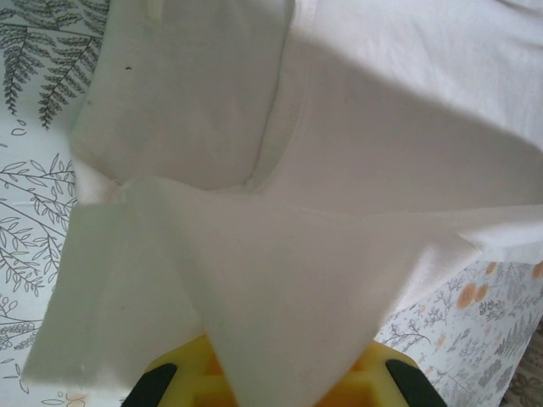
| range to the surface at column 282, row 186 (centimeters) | 22.3 |
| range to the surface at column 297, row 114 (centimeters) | 21.3 |
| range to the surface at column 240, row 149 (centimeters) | 20.0 |
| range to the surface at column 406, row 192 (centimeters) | 29.7 |
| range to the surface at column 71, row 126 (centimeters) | 15.2 |
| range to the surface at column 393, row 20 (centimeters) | 23.0 |
